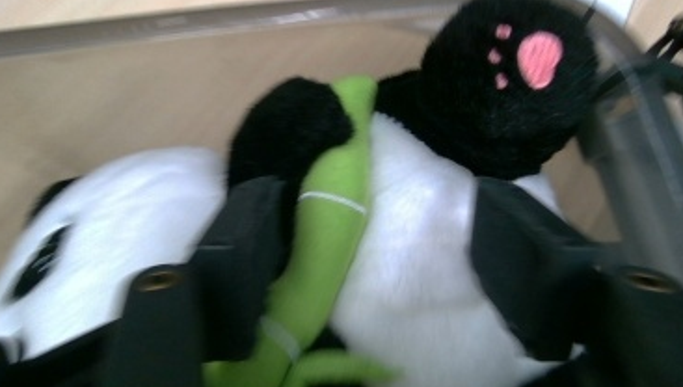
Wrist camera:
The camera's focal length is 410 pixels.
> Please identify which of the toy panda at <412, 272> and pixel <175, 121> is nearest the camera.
toy panda at <412, 272>
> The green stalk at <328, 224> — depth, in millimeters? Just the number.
104
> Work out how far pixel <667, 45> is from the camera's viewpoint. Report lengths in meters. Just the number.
0.214
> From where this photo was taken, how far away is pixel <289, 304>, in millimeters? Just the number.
91
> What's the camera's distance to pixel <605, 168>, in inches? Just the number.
5.1
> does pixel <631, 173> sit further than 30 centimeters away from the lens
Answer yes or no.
No
